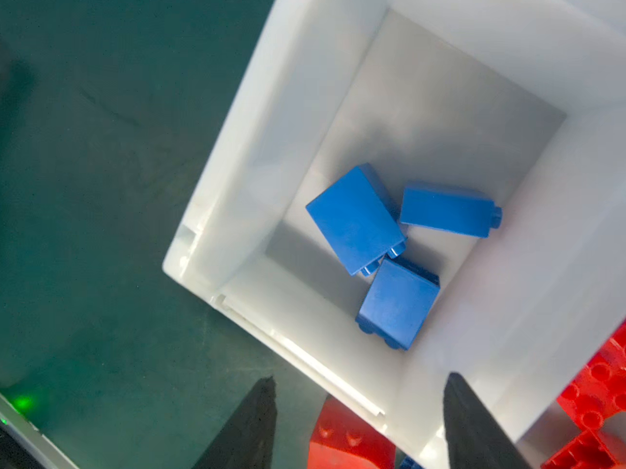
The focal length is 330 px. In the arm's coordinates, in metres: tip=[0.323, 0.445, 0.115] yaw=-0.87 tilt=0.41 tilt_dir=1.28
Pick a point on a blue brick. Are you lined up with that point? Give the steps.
Blue brick: pixel (406, 286)
Going straight down, the gripper lands at: (381, 297)
Error right in the image ≈ 0.012 m
Error up in the image ≈ 0.005 m
Image right, in the arm's axes = (cos(yaw), sin(yaw)) = (cos(-0.87), sin(-0.87)) = (0.645, -0.764)
Image up, in the arm's axes = (-sin(yaw), cos(yaw)) = (0.764, 0.645)
Move = error right × image right + error up × image up = 0.012 × (0.645, -0.764) + 0.005 × (0.764, 0.645) = (0.012, -0.006) m
Target = tip + move = (0.323, 0.445) + (0.012, -0.006) = (0.335, 0.439) m
Distance to move = √(0.012² + (-0.006)²) = 0.013 m
Lined up (within 0.02 m)? 0.013 < 0.02, so yes
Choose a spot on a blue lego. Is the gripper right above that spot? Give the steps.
Blue lego: pixel (355, 212)
Going straight down, the gripper lands at: (381, 297)
Error right in the image ≈ -0.011 m
Error up in the image ≈ 0.042 m
Image right, in the arm's axes = (cos(yaw), sin(yaw)) = (cos(-0.87), sin(-0.87)) = (0.645, -0.764)
Image up, in the arm's axes = (-sin(yaw), cos(yaw)) = (0.764, 0.645)
Move = error right × image right + error up × image up = -0.011 × (0.645, -0.764) + 0.042 × (0.764, 0.645) = (0.025, 0.035) m
Target = tip + move = (0.323, 0.445) + (0.025, 0.035) = (0.348, 0.480) m
Distance to move = √(0.025² + 0.035²) = 0.043 m
Lined up (within 0.02 m)? 0.043 ≥ 0.02, so no
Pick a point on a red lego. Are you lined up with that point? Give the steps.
Red lego: pixel (351, 455)
Going straight down, the gripper lands at: (381, 297)
Error right in the image ≈ -0.014 m
Error up in the image ≈ -0.082 m
Image right, in the arm's axes = (cos(yaw), sin(yaw)) = (cos(-0.87), sin(-0.87)) = (0.645, -0.764)
Image up, in the arm's axes = (-sin(yaw), cos(yaw)) = (0.764, 0.645)
Move = error right × image right + error up × image up = -0.014 × (0.645, -0.764) + (-0.082) × (0.764, 0.645) = (-0.072, -0.042) m
Target = tip + move = (0.323, 0.445) + (-0.072, -0.042) = (0.251, 0.403) m
Distance to move = √((-0.072)² + (-0.042)²) = 0.083 m
Lined up (within 0.02 m)? 0.083 ≥ 0.02, so no
